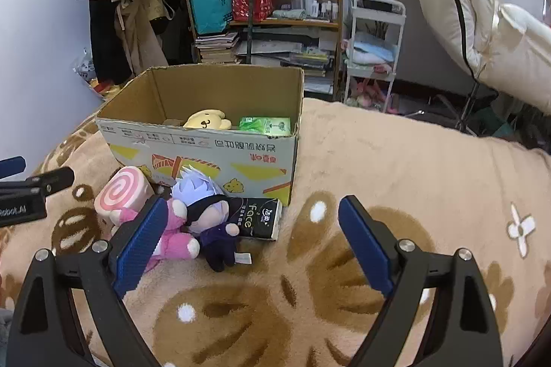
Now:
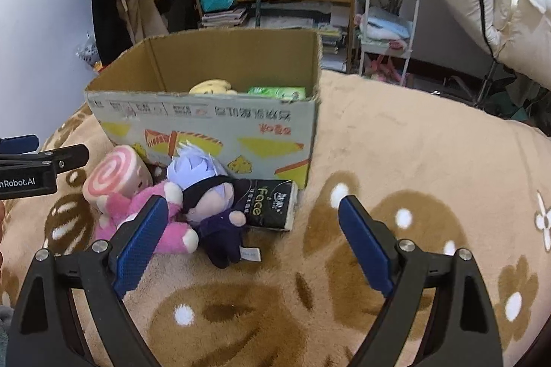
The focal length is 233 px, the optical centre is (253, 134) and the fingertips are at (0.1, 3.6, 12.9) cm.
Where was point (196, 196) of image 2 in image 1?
[198, 212]
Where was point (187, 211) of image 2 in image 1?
[190, 224]
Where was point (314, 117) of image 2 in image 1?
[294, 149]
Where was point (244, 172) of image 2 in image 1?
[237, 192]
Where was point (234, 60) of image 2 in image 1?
[228, 92]
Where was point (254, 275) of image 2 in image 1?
[246, 277]
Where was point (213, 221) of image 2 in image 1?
[212, 232]
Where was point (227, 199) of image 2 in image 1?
[223, 214]
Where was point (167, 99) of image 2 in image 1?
[175, 131]
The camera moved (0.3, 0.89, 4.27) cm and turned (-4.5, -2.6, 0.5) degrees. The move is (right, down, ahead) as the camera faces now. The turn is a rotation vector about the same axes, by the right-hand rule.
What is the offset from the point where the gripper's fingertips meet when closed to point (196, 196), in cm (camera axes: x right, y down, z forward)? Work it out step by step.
Match in image 1: (198, 212)
Lens distortion: too large to triangulate
Depth by eye ≈ 17.7 cm
Right of the camera ≈ -4.5 cm
Down from the camera ≈ 5.0 cm
Offset = (right, down, depth) - fingertips = (-4.5, 5.0, 17.7) - (0.1, 3.6, 12.9) = (-4.6, 1.4, 4.8) cm
Between the fingers? no
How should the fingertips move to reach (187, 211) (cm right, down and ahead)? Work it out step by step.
Match in image 1: (190, 224)
Lens distortion: small
With the camera's turn undone = (190, 224) rotated by (4.5, 2.6, -0.5) degrees = (203, 203)
Shift in x = 203 - 187 = 16 px
Pixels from centre = 203 - 253 = -50 px
Depth = (focal length × move right - pixels from centre × move ahead) / shift = (233 × 0.3 - (-50) × 4.27) / 16 = (69.9 - (-213.5)) / 16 = 283.4 / 16 = 17.7 cm
Right of the camera ≈ -5.4 cm
Down from the camera ≈ 6.3 cm
Offset = (right, down, depth) - fingertips = (-5.4, 6.3, 17.7) - (0.1, 3.6, 12.9) = (-5.5, 2.7, 4.8) cm
Between the fingers? no
